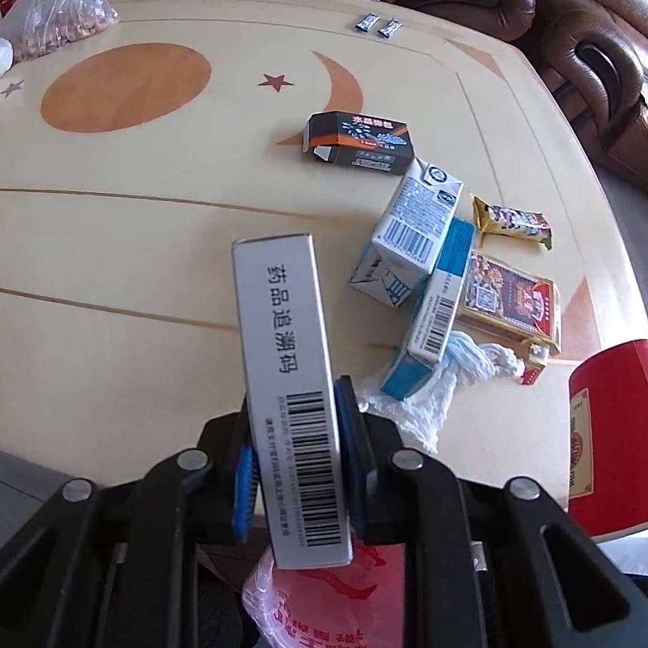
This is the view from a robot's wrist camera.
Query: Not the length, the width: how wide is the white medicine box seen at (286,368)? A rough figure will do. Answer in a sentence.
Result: That'd be about 2 cm.
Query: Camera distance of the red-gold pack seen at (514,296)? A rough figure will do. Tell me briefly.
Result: Around 26 cm.
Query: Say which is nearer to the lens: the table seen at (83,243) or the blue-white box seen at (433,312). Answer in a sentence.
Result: The blue-white box is nearer the lens.
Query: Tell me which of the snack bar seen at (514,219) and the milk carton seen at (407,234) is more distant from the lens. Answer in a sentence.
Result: The snack bar is further.
